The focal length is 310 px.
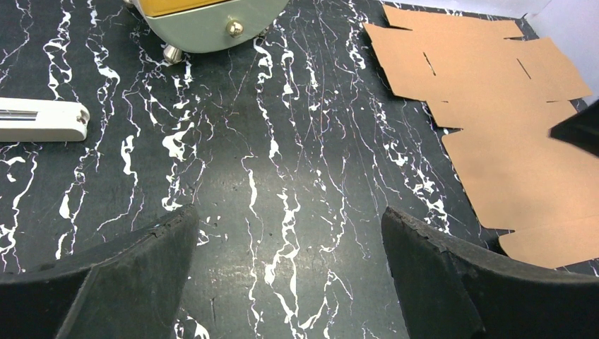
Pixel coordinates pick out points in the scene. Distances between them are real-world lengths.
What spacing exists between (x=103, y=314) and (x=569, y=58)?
3.284ft

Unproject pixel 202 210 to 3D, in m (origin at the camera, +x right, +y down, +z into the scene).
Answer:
(-0.104, 0.043, 0.348)

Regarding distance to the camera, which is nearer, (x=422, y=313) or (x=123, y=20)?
(x=422, y=313)

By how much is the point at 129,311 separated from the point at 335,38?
55.3 centimetres

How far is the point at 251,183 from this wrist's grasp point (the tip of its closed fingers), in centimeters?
23.4

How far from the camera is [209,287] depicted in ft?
1.030

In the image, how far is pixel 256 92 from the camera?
44.5cm

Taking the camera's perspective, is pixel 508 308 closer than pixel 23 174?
Yes

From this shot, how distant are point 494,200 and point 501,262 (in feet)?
1.515

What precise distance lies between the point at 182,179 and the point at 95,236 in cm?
10.5

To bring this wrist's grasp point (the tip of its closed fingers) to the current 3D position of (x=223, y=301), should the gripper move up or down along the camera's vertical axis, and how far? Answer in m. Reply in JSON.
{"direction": "down", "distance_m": 0.115}

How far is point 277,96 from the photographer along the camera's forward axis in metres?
0.451

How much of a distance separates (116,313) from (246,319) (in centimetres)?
25.5

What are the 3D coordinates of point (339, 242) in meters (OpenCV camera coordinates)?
(0.055, 0.085, 0.371)

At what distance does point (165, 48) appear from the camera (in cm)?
41.6

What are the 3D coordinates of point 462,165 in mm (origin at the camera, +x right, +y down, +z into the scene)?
(267, -11, 480)

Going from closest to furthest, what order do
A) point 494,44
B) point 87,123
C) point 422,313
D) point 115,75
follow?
point 422,313
point 87,123
point 115,75
point 494,44

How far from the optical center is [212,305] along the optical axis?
30.7 cm

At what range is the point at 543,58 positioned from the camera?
27.43 inches

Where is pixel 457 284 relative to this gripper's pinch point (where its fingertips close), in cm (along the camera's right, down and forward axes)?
(4.6, 1.2, -6.9)

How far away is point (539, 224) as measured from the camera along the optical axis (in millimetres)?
465

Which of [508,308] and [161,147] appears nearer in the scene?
[508,308]

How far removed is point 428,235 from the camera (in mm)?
100

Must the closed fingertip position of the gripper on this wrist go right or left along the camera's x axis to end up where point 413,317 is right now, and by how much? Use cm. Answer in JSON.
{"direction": "right", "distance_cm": 4.6}

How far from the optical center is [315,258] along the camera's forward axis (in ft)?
1.166

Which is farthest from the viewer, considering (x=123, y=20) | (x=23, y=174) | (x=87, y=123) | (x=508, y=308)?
(x=123, y=20)

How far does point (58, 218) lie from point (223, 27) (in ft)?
0.978
